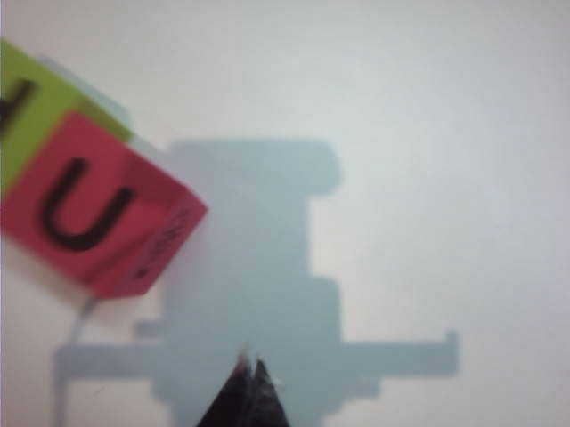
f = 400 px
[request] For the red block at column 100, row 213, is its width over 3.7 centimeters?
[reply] Yes
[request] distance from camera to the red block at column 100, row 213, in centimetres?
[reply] 14.3 centimeters
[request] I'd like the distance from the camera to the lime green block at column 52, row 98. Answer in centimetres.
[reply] 14.6 centimeters
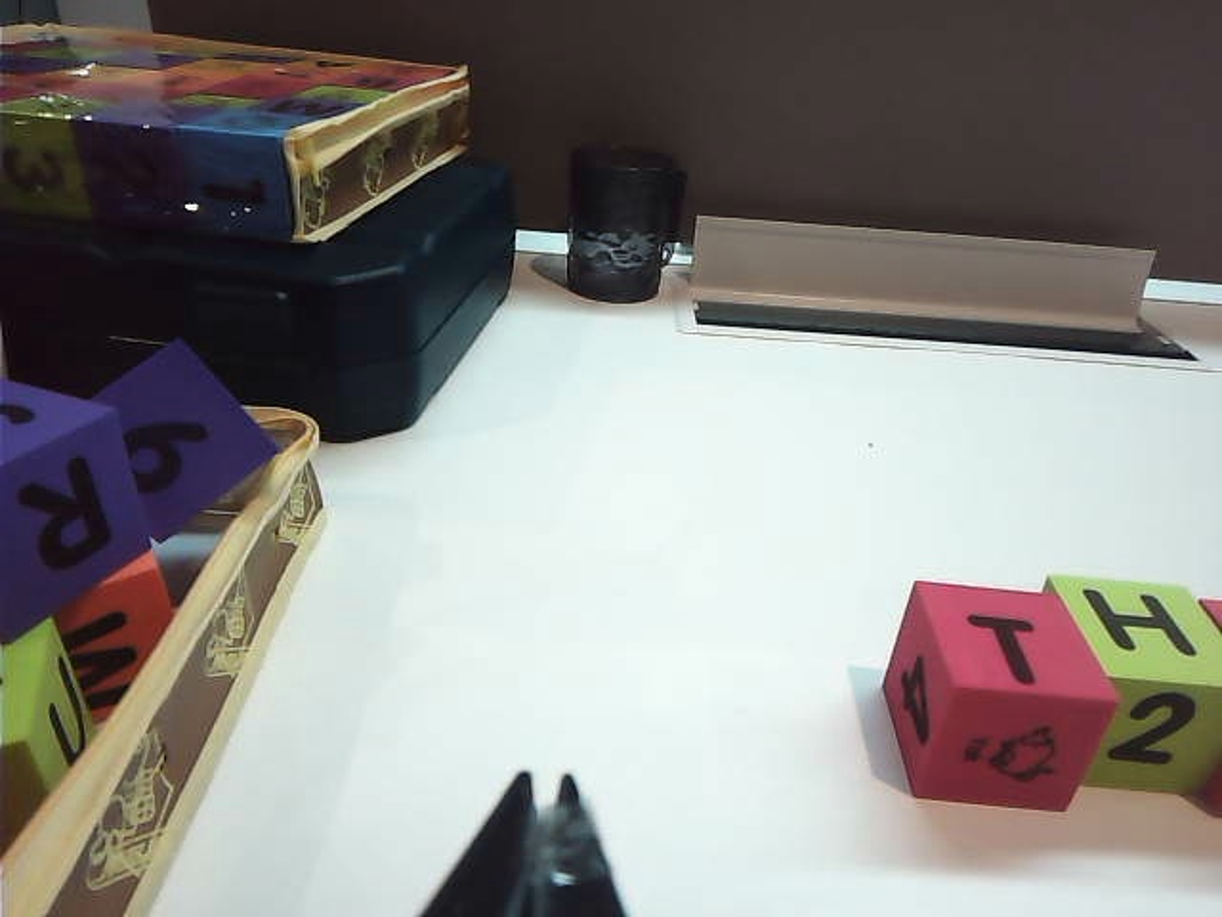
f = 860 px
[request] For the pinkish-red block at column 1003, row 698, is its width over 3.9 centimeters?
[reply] Yes
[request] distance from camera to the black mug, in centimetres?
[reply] 62.2 centimeters
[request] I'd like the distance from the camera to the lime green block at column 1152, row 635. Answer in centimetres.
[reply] 28.6 centimeters
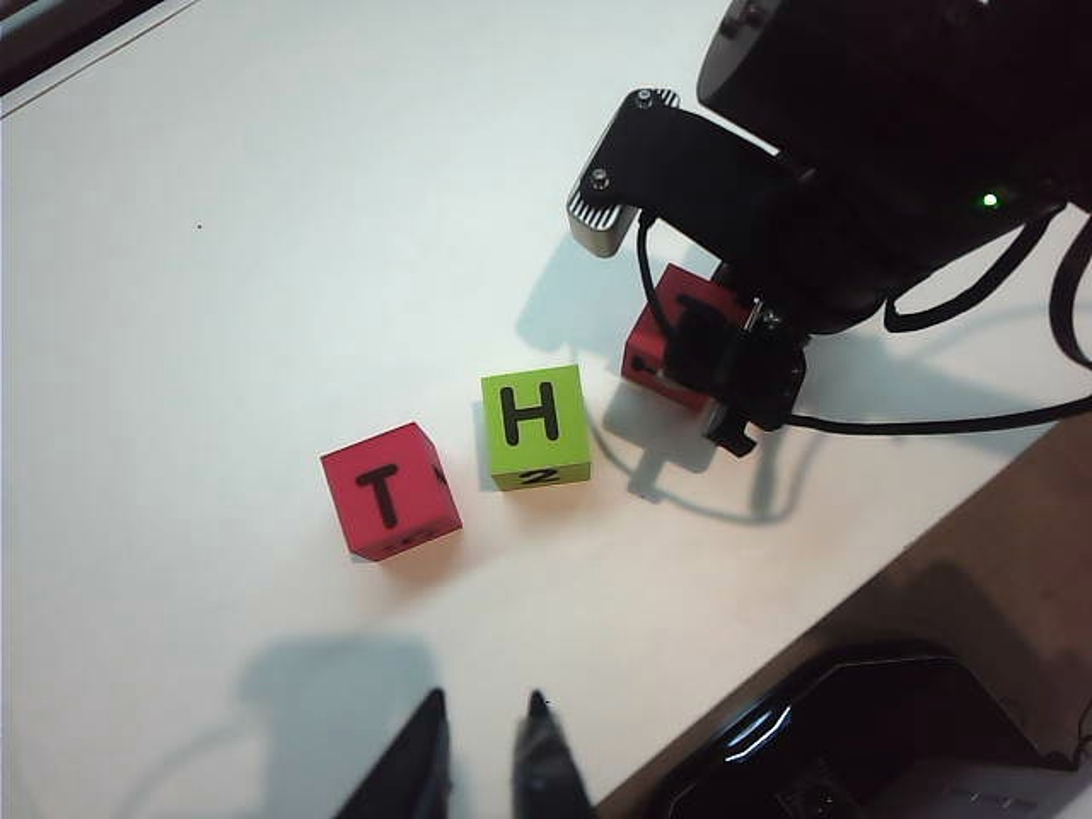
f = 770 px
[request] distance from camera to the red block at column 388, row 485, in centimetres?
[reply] 38.0 centimeters
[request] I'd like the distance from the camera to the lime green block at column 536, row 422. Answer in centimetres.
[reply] 38.7 centimeters
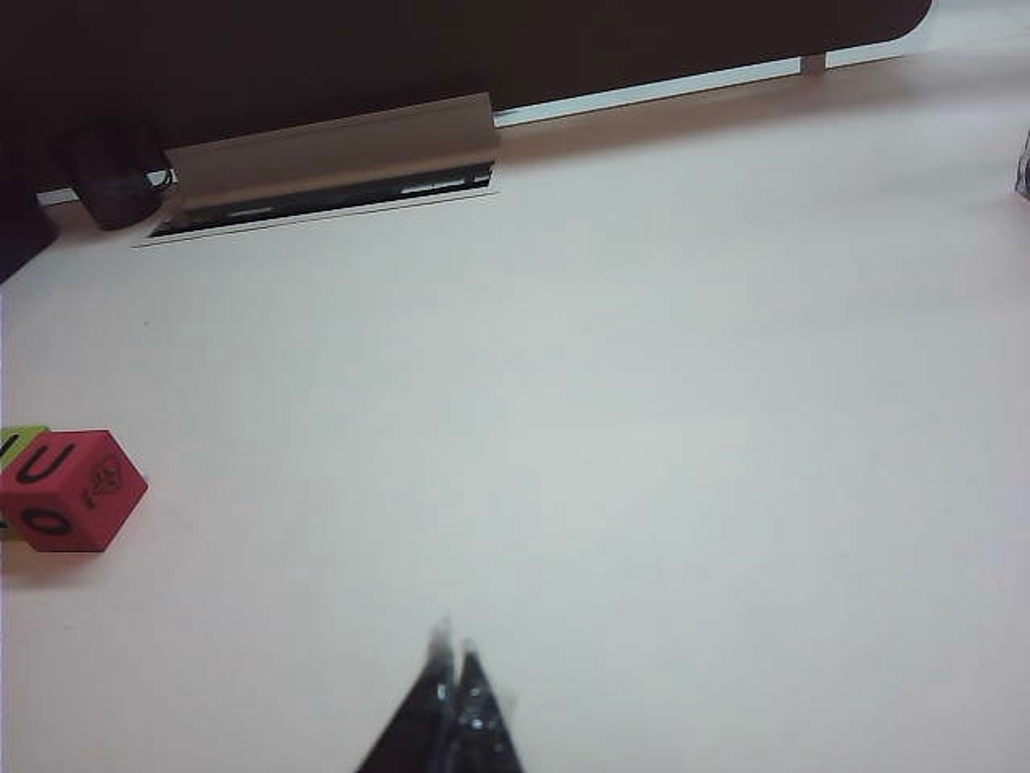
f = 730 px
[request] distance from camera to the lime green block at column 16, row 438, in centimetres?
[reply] 44.9 centimeters
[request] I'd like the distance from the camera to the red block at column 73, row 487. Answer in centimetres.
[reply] 41.0 centimeters
